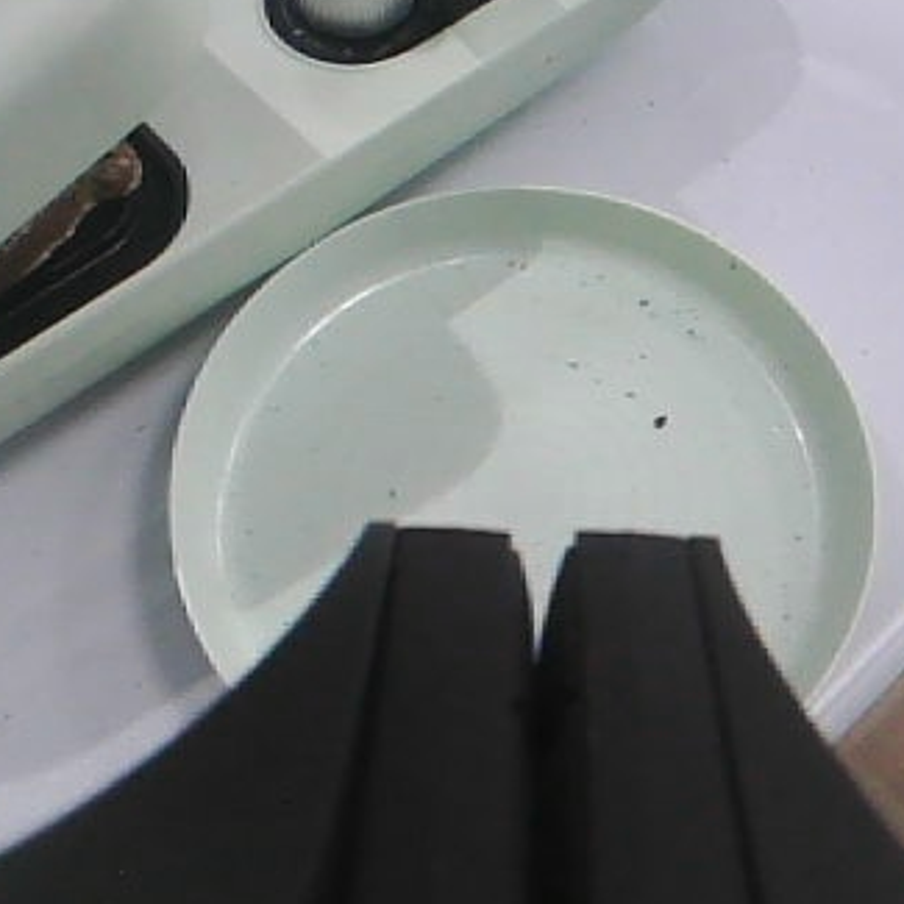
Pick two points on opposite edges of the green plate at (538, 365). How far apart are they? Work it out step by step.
Physical size ~ 18.2 cm
Opposite edges: (181, 429), (865, 449)
Apparent size = sqrt((865 - 181)**2 + (449 - 429)**2) = 684 px
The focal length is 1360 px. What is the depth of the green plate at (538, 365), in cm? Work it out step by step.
Distance = focal length * physical size / apparent size = 1360 * 18.2 / 684 = 36.2 cm
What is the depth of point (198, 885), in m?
0.068
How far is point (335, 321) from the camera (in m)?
0.394
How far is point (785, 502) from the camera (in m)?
0.372
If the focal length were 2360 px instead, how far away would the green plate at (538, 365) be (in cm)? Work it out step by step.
Distance = focal length * physical size / apparent size = 2360 * 18.2 / 684 = 62.8 cm
